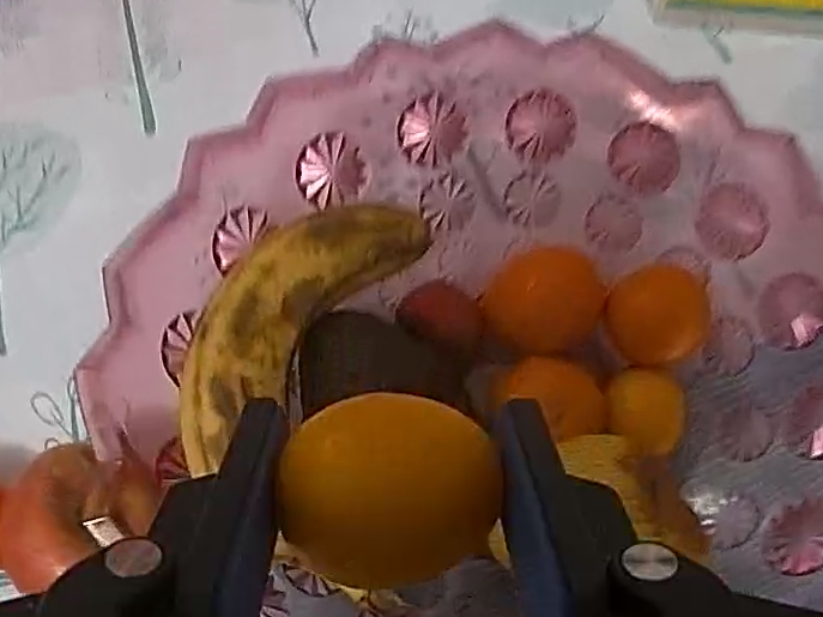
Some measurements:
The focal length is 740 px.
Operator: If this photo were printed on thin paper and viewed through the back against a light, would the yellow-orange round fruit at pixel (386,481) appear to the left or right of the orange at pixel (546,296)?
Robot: Right
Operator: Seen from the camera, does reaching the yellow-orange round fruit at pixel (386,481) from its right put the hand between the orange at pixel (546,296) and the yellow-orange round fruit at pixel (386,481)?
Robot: Yes
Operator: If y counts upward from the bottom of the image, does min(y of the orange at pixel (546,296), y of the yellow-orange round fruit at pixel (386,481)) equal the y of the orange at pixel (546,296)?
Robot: No
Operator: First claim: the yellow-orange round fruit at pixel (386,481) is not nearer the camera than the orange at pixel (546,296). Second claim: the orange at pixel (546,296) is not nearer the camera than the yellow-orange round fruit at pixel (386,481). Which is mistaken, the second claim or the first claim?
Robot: The first claim
